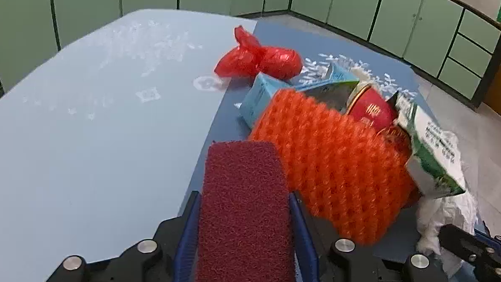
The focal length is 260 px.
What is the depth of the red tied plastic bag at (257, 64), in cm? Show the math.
Actual span: about 7.3 cm
Opposite edges: (229, 51), (289, 79)
Apparent span = sqrt((289 - 229)^2 + (79 - 51)^2) = 66 px
Depth = focal length * actual span / apparent span = 260 * 7.3 / 66 = 28.8 cm
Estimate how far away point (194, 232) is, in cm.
9.8
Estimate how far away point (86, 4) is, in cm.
116.4
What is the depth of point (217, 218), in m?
0.108
